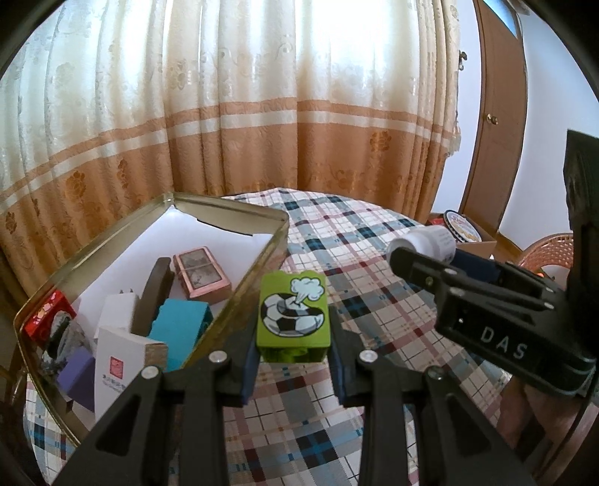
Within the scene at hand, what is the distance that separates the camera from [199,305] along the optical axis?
0.517 ft

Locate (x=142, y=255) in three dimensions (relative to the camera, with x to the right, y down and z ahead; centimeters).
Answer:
(-18.5, 0.0, 23.8)

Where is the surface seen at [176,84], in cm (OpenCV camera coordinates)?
(-27.2, -39.8, 36.8)

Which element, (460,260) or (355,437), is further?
(460,260)

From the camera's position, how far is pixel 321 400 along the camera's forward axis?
0.455ft

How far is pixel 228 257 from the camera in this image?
0.839ft

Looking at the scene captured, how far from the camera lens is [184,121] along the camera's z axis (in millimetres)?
429

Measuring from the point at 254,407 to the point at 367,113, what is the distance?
2.416ft

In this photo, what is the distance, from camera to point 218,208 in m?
0.286

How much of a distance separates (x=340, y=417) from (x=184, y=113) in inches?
23.79

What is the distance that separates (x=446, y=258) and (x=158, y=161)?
59.2 cm

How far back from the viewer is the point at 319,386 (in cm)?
14.7

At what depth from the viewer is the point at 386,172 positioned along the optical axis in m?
0.721

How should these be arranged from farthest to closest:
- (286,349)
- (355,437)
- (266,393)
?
(266,393)
(355,437)
(286,349)

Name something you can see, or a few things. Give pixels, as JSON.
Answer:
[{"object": "gold tin", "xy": [262, 269]}]

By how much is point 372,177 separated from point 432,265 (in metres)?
0.736

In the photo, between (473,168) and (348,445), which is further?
(473,168)

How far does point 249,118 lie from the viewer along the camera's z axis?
18.26 inches
